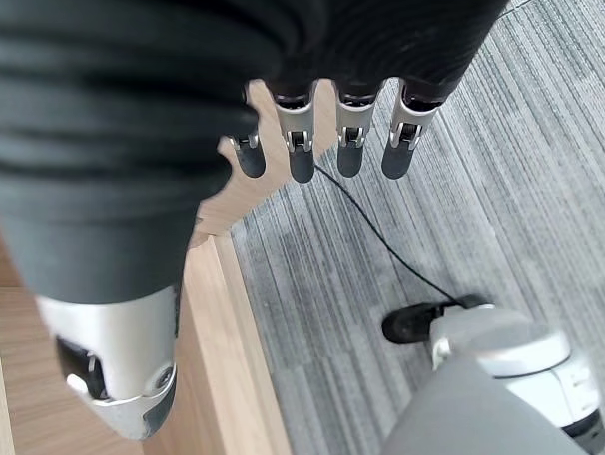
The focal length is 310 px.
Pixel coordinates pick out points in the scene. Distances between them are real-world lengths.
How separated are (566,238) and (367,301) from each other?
33.8cm

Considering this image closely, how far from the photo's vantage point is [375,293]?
0.61 metres

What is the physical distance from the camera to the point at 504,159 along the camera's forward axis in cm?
57.2

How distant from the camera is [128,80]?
4.3 cm

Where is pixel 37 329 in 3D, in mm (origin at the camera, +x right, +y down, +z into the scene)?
(-520, 200, 581)

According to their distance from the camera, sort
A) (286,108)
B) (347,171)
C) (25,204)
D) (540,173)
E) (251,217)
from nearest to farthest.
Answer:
(25,204) → (286,108) → (347,171) → (540,173) → (251,217)

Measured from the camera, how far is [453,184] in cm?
59.4

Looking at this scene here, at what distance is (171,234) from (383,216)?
0.60 meters

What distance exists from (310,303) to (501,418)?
18.81 inches

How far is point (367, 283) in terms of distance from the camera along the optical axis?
0.62 m

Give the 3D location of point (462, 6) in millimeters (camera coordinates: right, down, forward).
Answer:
(31, -43, 64)

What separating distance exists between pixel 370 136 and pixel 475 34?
23.99 inches

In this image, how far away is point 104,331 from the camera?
0.07 metres

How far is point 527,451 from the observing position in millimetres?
162

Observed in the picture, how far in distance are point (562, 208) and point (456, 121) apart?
0.750 feet

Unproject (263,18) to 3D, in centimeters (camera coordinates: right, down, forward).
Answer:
(-0.6, -3.3, 5.2)

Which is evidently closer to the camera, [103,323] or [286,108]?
[103,323]

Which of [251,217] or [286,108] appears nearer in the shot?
[286,108]

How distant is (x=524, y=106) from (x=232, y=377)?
740mm

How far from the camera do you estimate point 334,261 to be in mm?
653

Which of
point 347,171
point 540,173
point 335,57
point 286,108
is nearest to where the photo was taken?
point 335,57

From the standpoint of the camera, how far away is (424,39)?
70 mm

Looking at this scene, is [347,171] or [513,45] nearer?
[347,171]
